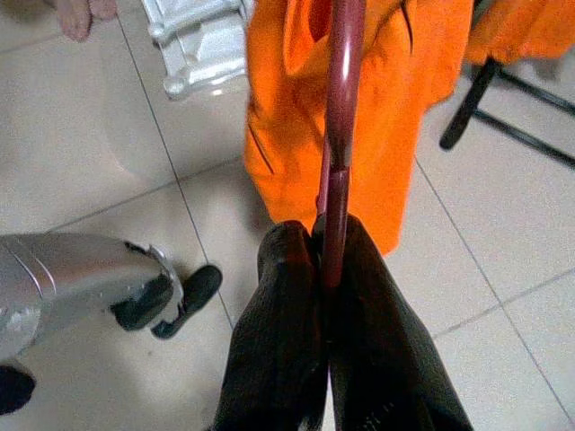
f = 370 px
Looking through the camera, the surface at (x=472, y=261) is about 76 centimeters away.
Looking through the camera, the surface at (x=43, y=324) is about 29 centimeters away.
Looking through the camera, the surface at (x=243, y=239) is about 81 centimeters away.
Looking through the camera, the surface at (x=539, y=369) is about 69 centimeters away.
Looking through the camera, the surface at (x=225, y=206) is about 84 centimeters away.
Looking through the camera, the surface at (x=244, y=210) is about 83 centimeters away.
